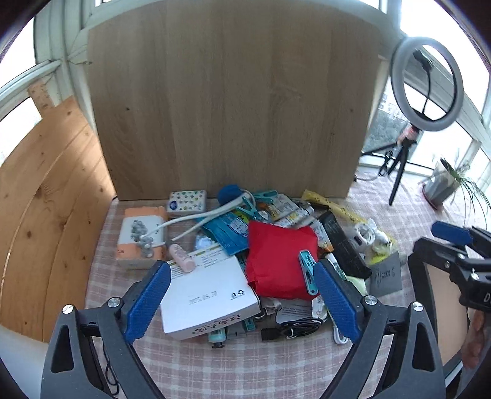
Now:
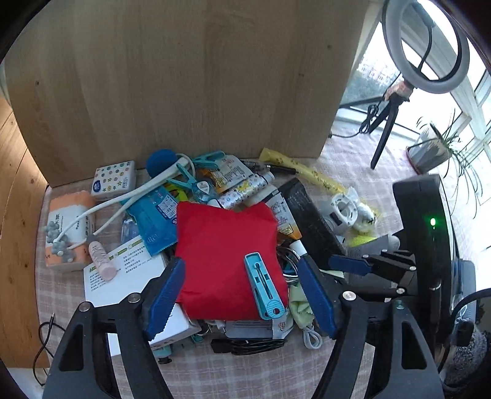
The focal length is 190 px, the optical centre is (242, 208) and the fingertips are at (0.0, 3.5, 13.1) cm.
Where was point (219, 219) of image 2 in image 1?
[280, 233]
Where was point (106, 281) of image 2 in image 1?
[184, 273]
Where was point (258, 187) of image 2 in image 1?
[302, 217]
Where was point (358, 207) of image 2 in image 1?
[376, 233]
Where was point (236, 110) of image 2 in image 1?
[288, 160]
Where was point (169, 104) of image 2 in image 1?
[241, 151]
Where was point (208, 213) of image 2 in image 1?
[272, 229]
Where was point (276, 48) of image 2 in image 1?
[316, 114]
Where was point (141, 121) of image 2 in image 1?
[218, 161]
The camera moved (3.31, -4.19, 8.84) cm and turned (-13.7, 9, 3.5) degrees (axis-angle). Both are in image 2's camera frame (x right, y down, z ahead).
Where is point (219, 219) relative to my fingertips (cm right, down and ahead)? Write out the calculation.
Match in image 1: (280, 233)
Lens distortion: small
With the camera's turn undone = (280, 233) rotated by (13.7, -9, -3.5) degrees = (250, 186)
Shift in y = 186 - 219 = -33 px
Pixels from centre = 186 - 208 = -22 px
Depth = (focal length * move down - pixels from centre * move ahead) / shift = (190 * (-4.19) - (-22) * 8.84) / (-33) = (-796.1 - (-194.48)) / (-33) = -601.62 / (-33) = 18.2 cm
Right of the camera = (x - centre x) * depth / focal length = (219 - 242) * 18.2 / 190 = -2.2 cm
Down from the camera = (y - centre y) * depth / focal length = (219 - 208) * 18.2 / 190 = 1.1 cm
From the fingertips = (right, down, depth) - fingertips = (-2.2, 1.1, 18.2) - (0.0, 3.5, 13.1) = (-2.2, -2.4, 5.1) cm
Between the fingers? no
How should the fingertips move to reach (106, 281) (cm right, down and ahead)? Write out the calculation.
Match in image 1: (184, 273)
Lens distortion: too large to triangulate
Estimated depth ~ 15.7 cm
Right of the camera ~ -14.9 cm
Down from the camera ~ 7.9 cm
From the fingertips = (right, down, depth) - fingertips = (-14.9, 7.9, 15.7) - (0.0, 3.5, 13.1) = (-14.9, 4.4, 2.6) cm
Between the fingers? no
